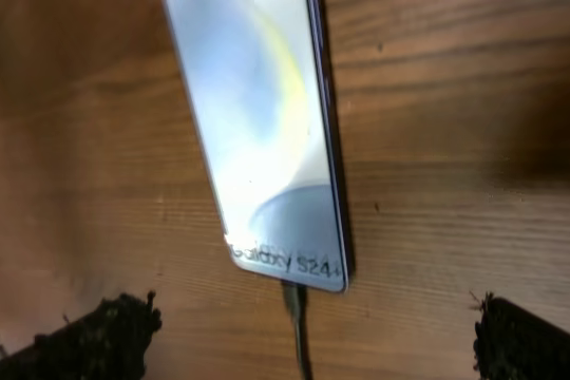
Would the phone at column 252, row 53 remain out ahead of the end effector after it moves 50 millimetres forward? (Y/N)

Y

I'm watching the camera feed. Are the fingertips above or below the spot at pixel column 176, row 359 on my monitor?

above

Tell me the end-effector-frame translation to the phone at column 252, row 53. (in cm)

left 2.9 / up 6.3 / forward 8.6

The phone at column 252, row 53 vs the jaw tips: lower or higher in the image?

higher

